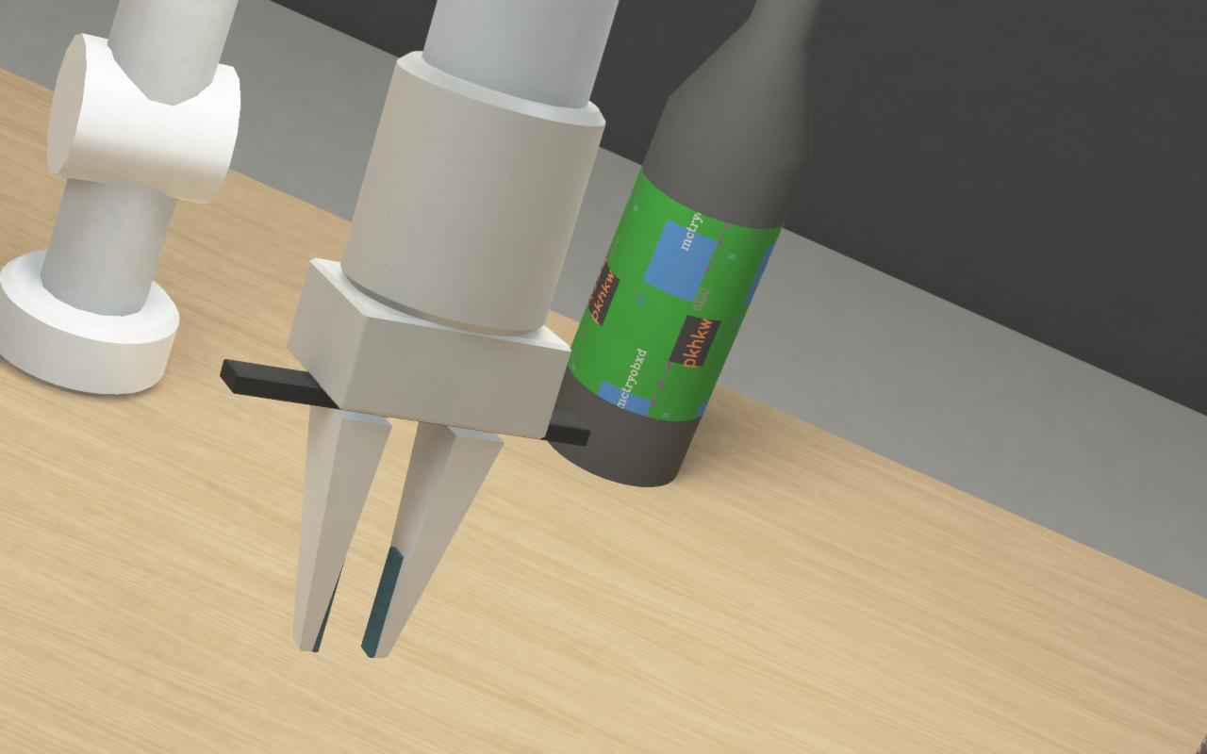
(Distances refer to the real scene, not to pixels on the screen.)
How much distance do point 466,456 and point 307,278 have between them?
0.071 metres

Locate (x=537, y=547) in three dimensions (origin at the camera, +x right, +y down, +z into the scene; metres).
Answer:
(-0.031, 0.080, 1.085)

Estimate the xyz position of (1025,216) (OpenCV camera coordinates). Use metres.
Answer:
(0.668, -0.255, 3.674)

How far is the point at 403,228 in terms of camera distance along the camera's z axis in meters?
0.651

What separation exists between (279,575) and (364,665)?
0.212 ft

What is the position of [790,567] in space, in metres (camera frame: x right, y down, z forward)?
(0.093, 0.095, 1.158)

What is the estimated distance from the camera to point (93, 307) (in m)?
1.055

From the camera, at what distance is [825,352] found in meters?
3.361

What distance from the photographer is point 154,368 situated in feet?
3.527

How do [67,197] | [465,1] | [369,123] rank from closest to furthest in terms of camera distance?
1. [465,1]
2. [67,197]
3. [369,123]

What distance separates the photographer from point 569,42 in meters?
0.645

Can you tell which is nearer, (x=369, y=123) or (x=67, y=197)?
(x=67, y=197)

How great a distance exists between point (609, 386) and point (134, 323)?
9.40 inches

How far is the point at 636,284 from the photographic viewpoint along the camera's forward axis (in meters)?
1.136

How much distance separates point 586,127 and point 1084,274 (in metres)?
3.124

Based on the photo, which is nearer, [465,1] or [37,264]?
[465,1]

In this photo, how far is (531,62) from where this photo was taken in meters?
0.643

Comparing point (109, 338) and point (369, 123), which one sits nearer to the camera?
point (109, 338)

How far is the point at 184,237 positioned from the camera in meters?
1.249

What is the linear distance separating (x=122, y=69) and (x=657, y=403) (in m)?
0.314

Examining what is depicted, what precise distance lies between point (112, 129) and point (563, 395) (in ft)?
0.929

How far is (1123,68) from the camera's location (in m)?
3.560

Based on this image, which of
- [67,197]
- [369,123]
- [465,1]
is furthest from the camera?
[369,123]
